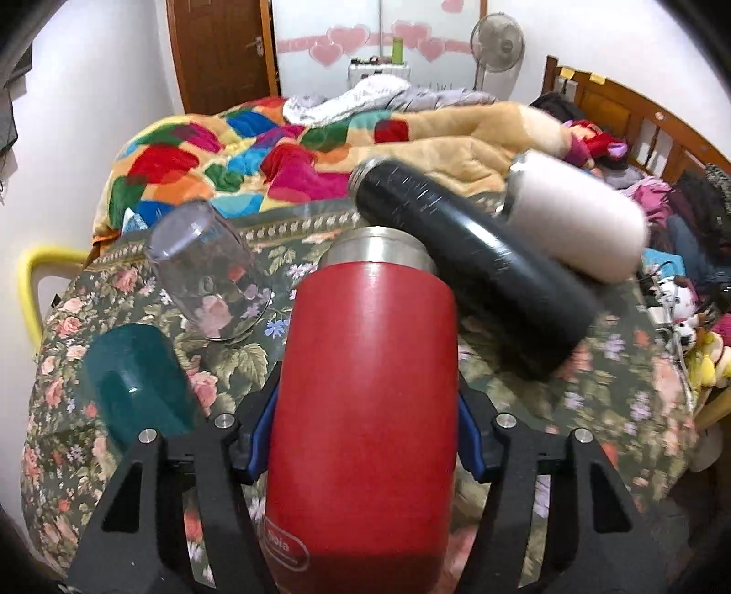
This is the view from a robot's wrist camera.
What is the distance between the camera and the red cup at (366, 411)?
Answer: 68 millimetres
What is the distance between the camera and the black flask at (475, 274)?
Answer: 149 millimetres
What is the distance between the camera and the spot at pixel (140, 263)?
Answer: 344 millimetres
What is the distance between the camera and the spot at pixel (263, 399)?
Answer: 86 millimetres
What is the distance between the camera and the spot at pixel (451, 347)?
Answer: 88 millimetres
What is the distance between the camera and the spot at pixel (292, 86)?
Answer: 1452 millimetres
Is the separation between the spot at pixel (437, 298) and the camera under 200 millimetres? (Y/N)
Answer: Y
